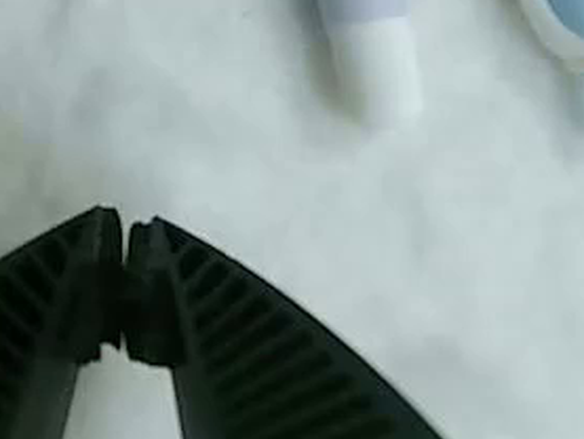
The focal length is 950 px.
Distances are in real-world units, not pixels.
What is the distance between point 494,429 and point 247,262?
44 millimetres

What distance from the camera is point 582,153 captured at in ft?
0.489

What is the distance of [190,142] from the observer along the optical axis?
0.138 metres

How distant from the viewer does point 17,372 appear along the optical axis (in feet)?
0.330

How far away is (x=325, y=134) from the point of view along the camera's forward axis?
0.141 meters

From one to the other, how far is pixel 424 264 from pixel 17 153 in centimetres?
6.2

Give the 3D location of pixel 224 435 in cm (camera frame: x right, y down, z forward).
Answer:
(-0.7, 2.1, 9.4)

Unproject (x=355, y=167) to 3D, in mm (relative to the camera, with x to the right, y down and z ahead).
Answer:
(9, -8, 142)

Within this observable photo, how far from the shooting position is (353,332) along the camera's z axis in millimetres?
144

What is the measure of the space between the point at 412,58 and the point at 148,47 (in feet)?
0.127

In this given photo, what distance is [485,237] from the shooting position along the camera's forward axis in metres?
0.147

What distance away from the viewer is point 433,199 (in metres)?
0.145

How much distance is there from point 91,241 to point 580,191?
0.075 meters

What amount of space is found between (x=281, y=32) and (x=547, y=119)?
42 millimetres

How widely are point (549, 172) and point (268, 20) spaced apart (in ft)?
0.156

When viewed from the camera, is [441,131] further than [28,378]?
Yes

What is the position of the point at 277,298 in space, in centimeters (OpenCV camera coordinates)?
(-0.2, 0.9, 11.5)

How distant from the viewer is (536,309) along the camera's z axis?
14.8 cm

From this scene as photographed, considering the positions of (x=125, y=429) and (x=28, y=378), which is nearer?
(x=28, y=378)

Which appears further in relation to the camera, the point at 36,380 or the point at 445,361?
the point at 445,361

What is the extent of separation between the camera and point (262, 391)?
100 mm
